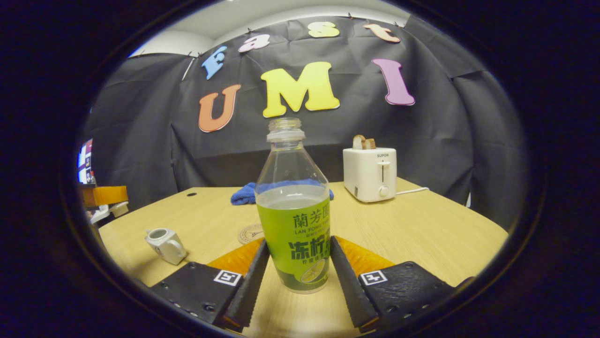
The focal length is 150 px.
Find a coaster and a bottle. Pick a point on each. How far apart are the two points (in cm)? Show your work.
Coaster: pixel (250, 233), depth ≈ 28.5 cm
Bottle: pixel (294, 206), depth ≈ 10.2 cm
Gap across the image ≈ 15.9 cm
Depth gap = 28.5 - 10.2 = 18.3 cm
Total distance = √(gap across the image² + depth gap²) = √(15.9² + 18.3²) = 24.2 cm
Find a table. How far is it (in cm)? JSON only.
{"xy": [422, 230], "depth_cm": 20.6}
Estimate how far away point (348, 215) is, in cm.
33.9
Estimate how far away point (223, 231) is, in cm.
28.9
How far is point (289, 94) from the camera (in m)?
0.617
